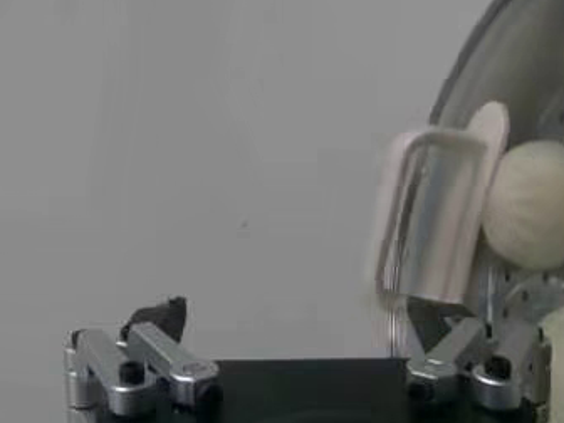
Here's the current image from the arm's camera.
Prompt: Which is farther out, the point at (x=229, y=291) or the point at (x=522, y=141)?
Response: point at (x=229, y=291)

